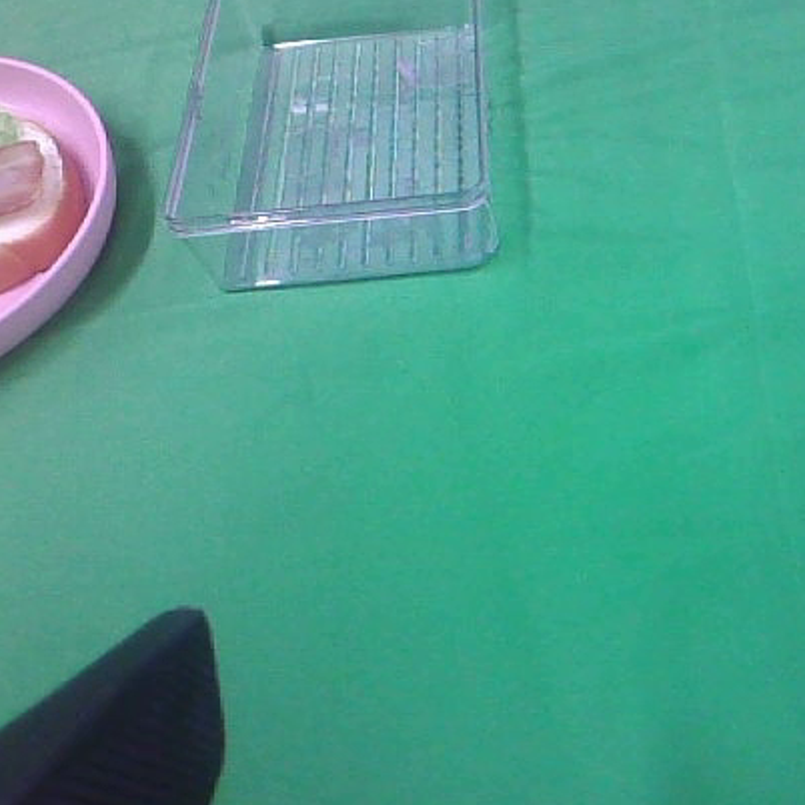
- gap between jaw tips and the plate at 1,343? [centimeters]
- The separation between the fingertips and the plate at 1,343 measures 37.2 cm.
